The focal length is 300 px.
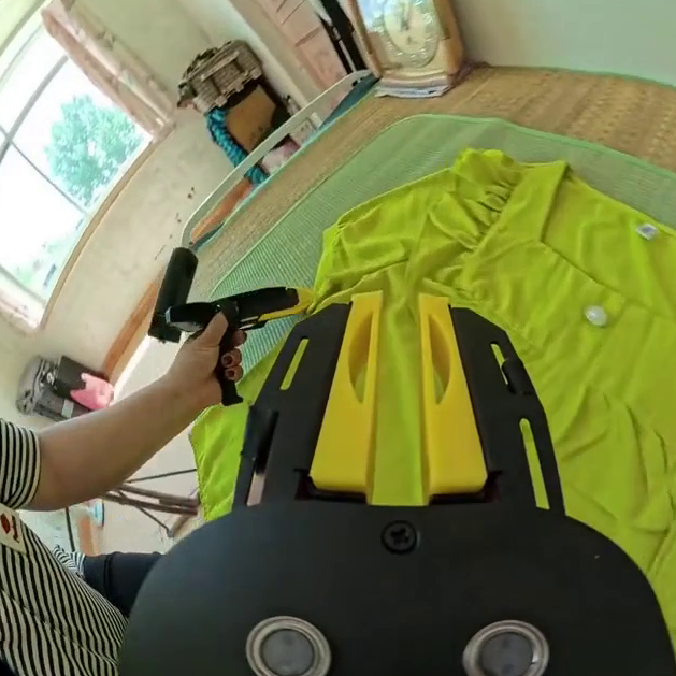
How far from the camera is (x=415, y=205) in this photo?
1.298ft

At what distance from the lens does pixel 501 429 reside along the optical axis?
6.5 centimetres

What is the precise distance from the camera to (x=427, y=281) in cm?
32.3

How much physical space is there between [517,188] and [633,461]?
0.32 m

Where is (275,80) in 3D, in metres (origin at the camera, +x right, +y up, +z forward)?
(-0.518, 1.701, 1.568)

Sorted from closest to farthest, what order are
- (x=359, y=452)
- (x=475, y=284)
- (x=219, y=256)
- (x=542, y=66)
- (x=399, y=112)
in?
(x=359, y=452)
(x=475, y=284)
(x=542, y=66)
(x=399, y=112)
(x=219, y=256)

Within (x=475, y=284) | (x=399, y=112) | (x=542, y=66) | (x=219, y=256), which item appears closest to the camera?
(x=475, y=284)

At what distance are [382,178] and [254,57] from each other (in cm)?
192.1

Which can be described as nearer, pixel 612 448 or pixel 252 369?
pixel 612 448

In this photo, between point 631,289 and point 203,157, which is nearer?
point 631,289

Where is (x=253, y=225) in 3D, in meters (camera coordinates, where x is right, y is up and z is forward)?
(-0.233, 0.289, 0.752)

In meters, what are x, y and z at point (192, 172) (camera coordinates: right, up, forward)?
(-1.448, 1.495, 2.455)

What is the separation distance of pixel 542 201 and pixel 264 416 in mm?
360

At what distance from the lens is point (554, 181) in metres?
0.26

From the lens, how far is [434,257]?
324 millimetres

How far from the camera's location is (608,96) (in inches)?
9.85

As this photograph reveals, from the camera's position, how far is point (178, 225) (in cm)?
276.5

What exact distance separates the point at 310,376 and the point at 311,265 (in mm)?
438

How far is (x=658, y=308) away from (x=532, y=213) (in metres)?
0.18

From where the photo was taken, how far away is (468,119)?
1.411ft

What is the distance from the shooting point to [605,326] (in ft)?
0.64

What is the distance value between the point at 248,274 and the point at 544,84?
728mm

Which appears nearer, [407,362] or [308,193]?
[407,362]
